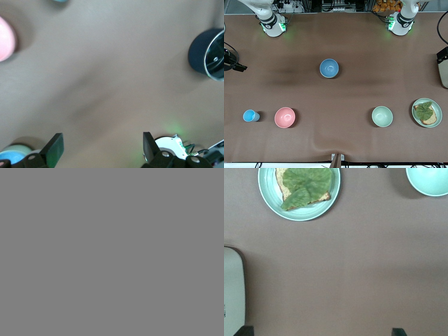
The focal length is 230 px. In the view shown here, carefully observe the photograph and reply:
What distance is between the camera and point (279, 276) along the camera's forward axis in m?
0.63

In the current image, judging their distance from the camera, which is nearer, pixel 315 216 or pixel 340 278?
pixel 315 216

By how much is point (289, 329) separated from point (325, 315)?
0.11 m

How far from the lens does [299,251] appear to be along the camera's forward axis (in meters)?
0.62

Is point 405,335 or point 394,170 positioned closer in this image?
point 405,335

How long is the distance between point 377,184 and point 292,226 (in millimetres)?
239

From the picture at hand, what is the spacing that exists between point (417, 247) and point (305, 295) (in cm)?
32.3

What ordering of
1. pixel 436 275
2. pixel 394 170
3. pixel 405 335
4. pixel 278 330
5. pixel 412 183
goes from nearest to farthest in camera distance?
pixel 405 335 → pixel 412 183 → pixel 394 170 → pixel 436 275 → pixel 278 330

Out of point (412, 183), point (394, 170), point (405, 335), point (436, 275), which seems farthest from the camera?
point (436, 275)

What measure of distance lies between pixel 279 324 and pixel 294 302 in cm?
8.1

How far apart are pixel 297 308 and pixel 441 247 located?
41.3 centimetres

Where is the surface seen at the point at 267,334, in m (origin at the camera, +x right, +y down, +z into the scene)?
(-0.197, 0.238, 0.669)

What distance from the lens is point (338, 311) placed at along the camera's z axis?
63.9 cm

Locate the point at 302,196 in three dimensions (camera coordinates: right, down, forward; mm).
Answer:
(-79, -129, 547)

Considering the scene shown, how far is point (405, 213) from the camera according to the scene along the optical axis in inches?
22.73

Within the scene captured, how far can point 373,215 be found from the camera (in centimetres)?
58.3

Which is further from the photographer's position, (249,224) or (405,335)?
(249,224)

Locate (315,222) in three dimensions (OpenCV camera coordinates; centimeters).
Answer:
(-5.4, -7.5, 59.9)

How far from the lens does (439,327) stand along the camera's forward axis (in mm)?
625

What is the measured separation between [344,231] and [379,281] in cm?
16.1

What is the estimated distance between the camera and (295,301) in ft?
2.11

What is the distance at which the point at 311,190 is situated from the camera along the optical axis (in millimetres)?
551

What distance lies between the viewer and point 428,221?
22.68 inches
